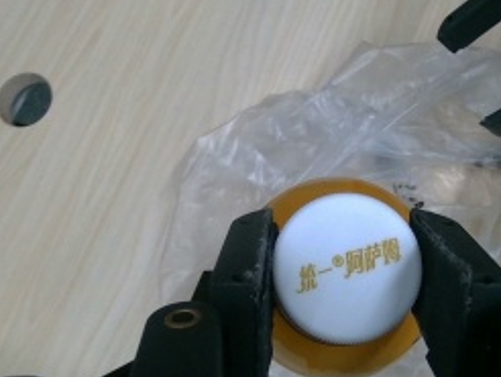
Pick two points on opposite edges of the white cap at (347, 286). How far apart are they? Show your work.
Real span ≈ 3.1 cm
Edges: (347, 194), (347, 343)
Span in pixels = 343 - 194 = 149 px
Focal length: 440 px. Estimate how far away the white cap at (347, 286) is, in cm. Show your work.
Depth = focal length × real span / span in pixels = 440 × 3.1 / 149 = 9.2 cm
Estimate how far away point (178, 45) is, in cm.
37.4
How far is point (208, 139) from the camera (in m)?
0.30
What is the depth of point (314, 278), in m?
0.09
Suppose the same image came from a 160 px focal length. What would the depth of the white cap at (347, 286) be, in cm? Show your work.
Depth = focal length × real span / span in pixels = 160 × 3.1 / 149 = 3.3 cm
